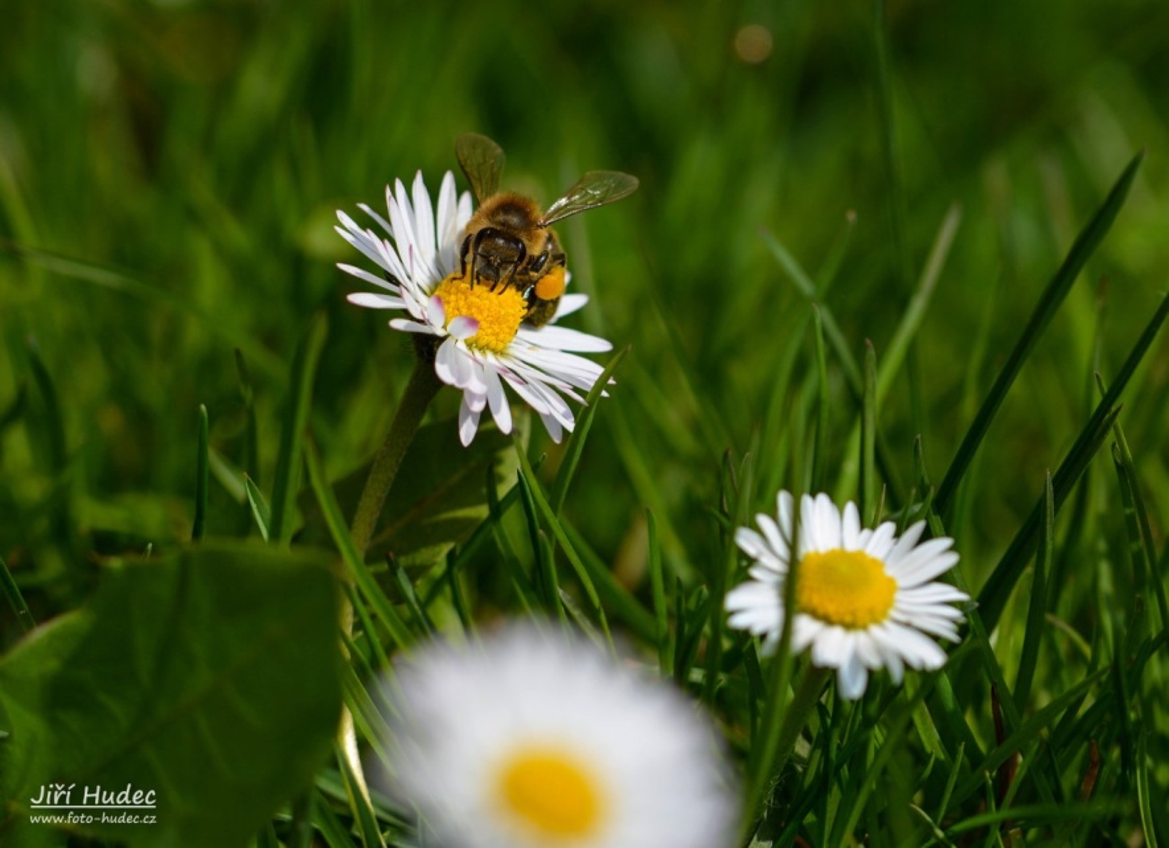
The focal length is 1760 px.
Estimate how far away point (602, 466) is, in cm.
17.5
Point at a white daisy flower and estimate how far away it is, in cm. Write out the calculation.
Location: (470, 312)
Edges: (364, 204), (573, 421)
Span in pixels = √((573 − 364)² + (421 − 204)²) = 301 px
Real span ≈ 2.2 cm
Depth = focal length × real span ÷ span in pixels = 1760 × 2.2 ÷ 301 = 12.9 cm
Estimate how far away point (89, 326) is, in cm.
17.6
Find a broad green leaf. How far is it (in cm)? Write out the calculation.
Location: (425, 495)
Edges: (306, 540), (512, 453)
Span in pixels = √((512 − 306)² + (540 − 453)²) = 224 px
Real span ≈ 1.8 cm
Depth = focal length × real span ÷ span in pixels = 1760 × 1.8 ÷ 224 = 14.1 cm
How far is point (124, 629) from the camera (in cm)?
11.3
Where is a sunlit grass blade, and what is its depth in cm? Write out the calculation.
Location: (1034, 332)
Edges: (936, 507), (1140, 152)
Span in pixels = √((1140 − 936)² + (507 − 152)²) = 409 px
Real span ≈ 3.3 cm
Depth = focal length × real span ÷ span in pixels = 1760 × 3.3 ÷ 409 = 14.2 cm
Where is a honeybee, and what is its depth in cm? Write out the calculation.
Location: (523, 226)
Edges: (488, 138), (549, 320)
Span in pixels = √((549 − 488)² + (320 − 138)²) = 192 px
Real span ≈ 1.5 cm
Depth = focal length × real span ÷ span in pixels = 1760 × 1.5 ÷ 192 = 13.8 cm
